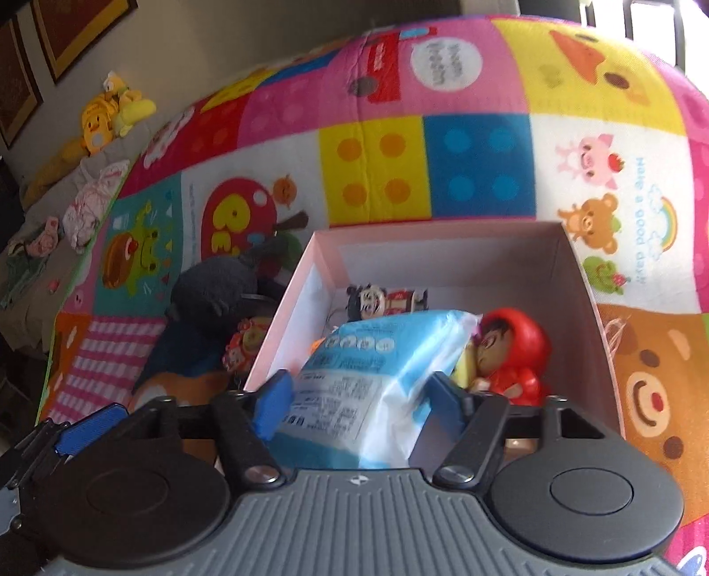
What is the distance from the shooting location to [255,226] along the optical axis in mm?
336

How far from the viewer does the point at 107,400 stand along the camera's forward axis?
280mm

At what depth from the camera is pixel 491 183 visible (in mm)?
268

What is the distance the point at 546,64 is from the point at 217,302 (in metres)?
0.380

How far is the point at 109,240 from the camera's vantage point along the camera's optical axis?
41.4 centimetres

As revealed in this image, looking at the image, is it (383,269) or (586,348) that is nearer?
(586,348)

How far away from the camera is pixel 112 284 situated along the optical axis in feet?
1.297

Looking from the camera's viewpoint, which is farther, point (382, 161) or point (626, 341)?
point (382, 161)

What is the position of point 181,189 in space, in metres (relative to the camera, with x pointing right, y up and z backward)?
(-0.226, 0.140, -0.361)

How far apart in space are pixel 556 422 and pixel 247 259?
0.909ft

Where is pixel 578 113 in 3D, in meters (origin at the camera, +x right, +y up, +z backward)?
(0.205, 0.174, -0.222)

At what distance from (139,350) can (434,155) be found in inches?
14.96

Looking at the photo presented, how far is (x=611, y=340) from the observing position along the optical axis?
199 mm

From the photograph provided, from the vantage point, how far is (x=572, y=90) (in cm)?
21.8

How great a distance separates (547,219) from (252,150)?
1.003 ft

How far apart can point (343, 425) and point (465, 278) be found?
18.4 centimetres

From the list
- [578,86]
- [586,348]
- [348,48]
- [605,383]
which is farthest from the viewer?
[348,48]

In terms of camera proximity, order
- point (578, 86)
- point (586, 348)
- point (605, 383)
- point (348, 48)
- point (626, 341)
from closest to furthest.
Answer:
point (605, 383), point (586, 348), point (626, 341), point (578, 86), point (348, 48)

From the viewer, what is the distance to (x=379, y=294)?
253mm

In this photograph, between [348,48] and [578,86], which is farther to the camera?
[348,48]

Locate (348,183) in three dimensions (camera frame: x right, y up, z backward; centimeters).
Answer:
(-1.0, 10.9, -30.0)

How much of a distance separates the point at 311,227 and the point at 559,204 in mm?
241

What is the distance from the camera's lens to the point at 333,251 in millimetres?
267
